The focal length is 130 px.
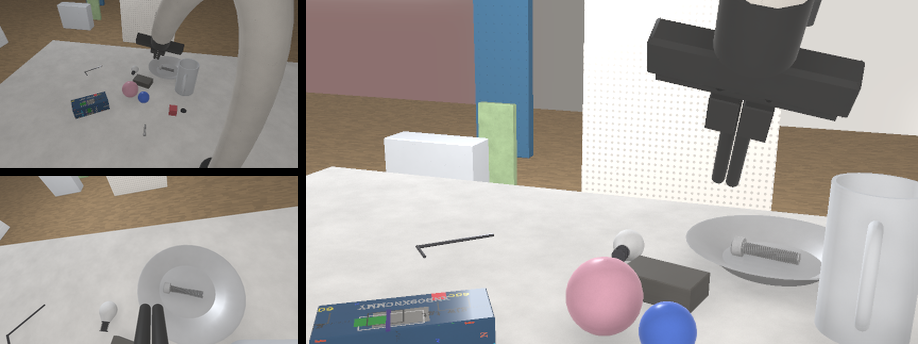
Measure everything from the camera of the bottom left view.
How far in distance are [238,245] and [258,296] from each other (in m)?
0.100

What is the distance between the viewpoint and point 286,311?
18.9 centimetres

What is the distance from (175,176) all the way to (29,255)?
168.2 cm

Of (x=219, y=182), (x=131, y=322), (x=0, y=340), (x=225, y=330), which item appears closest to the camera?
(x=225, y=330)

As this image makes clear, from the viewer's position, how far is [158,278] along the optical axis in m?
0.243

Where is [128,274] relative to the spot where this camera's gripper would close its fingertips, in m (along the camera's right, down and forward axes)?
(-0.045, -0.023, 0.138)

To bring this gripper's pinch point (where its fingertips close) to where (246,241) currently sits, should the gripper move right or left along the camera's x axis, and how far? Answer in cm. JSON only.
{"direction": "right", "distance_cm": 18.9}

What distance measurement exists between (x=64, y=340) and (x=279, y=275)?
0.376m

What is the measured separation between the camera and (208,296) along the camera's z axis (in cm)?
21.4

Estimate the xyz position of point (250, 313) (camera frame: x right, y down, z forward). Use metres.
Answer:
(0.152, 0.079, 0.196)

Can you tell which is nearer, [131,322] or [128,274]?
[131,322]

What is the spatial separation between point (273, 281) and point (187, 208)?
116.5 cm

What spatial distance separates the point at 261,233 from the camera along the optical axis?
0.855 feet

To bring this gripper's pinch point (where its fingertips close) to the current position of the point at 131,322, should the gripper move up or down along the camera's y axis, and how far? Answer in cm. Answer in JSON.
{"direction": "down", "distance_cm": 5.2}

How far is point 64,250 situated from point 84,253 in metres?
0.064

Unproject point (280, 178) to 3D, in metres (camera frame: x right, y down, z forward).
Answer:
(1.236, -0.768, 1.230)

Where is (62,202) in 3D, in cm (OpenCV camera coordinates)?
(-114.3, -76.1, 173.2)

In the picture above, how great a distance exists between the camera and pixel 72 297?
0.263 m

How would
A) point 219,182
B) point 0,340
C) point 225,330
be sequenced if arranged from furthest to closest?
point 219,182
point 0,340
point 225,330

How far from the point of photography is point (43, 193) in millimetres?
1984

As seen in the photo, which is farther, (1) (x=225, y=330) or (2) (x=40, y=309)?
(2) (x=40, y=309)

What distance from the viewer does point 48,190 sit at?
199.1 centimetres

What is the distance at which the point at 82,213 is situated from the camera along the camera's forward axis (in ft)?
4.957

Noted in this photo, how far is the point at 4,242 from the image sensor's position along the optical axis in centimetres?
149.8

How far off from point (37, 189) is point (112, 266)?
2.715m

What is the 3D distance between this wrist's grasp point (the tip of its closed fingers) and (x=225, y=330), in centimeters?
11.7
